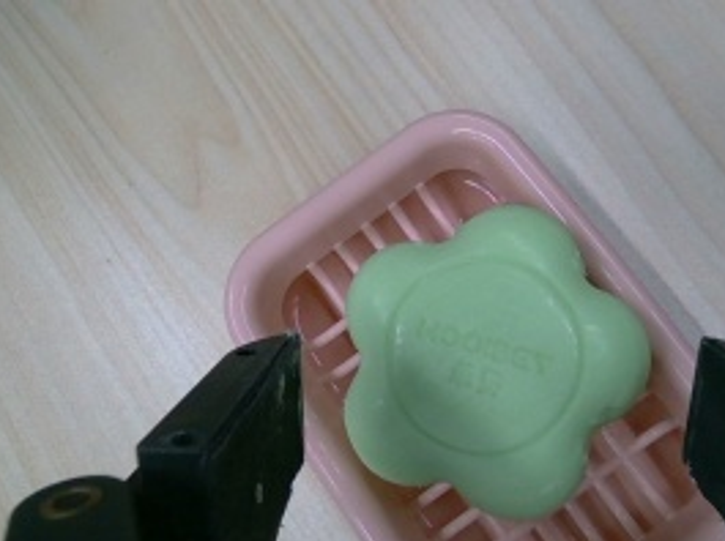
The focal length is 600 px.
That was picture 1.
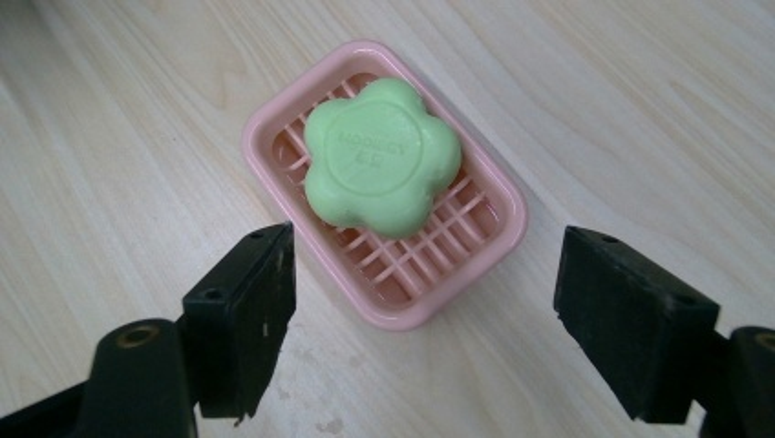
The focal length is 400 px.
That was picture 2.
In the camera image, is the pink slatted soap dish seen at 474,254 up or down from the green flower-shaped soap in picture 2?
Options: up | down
down
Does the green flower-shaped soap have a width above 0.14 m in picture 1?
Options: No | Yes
No
